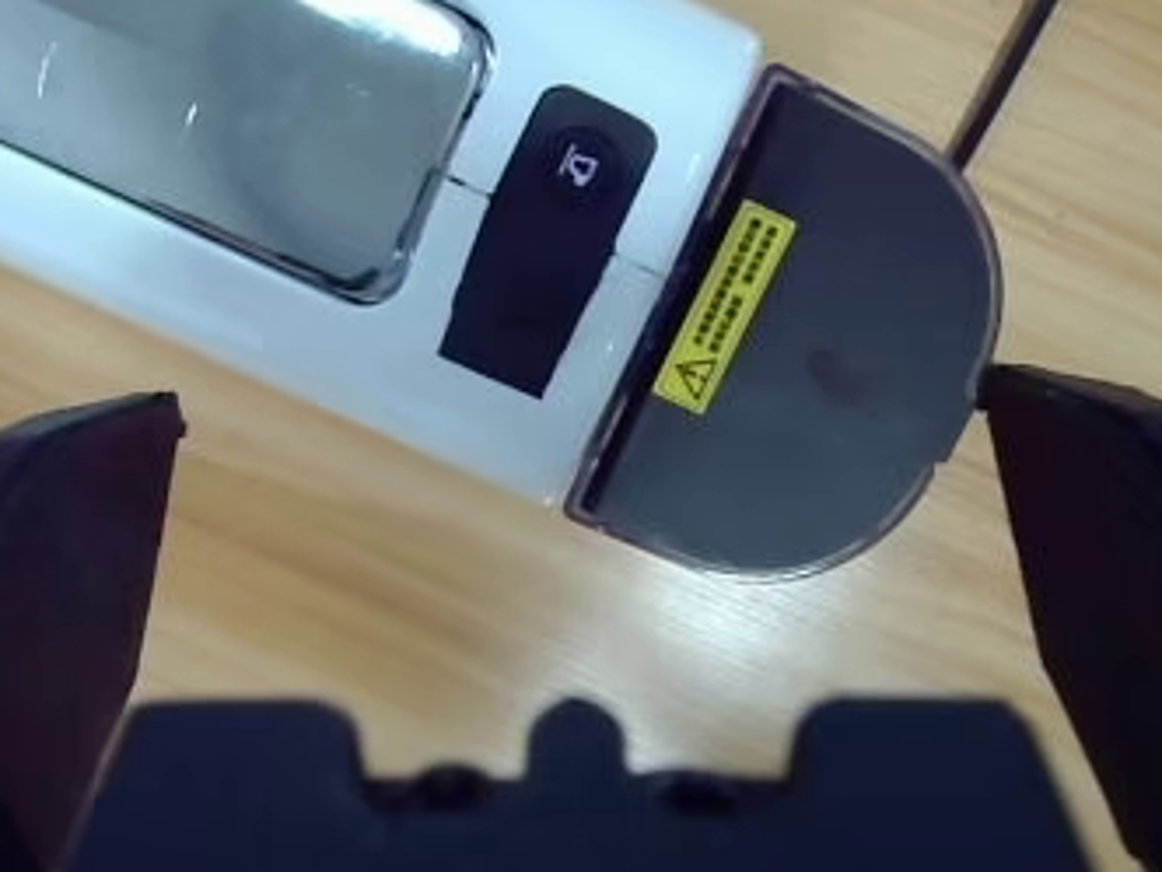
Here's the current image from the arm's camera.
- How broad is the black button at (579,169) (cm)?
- around 2 centimeters
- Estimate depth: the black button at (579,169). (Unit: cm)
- around 17 centimeters
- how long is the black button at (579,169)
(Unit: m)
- around 0.05 meters
